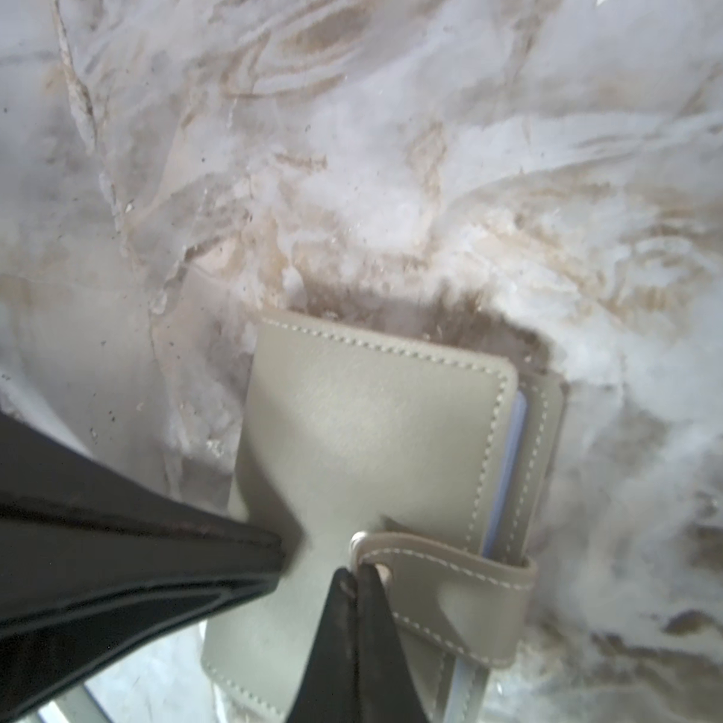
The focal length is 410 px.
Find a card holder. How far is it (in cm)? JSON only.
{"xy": [379, 420], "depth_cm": 9.9}
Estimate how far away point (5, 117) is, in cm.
17.1
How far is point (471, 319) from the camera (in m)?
0.11
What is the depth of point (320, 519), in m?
0.11
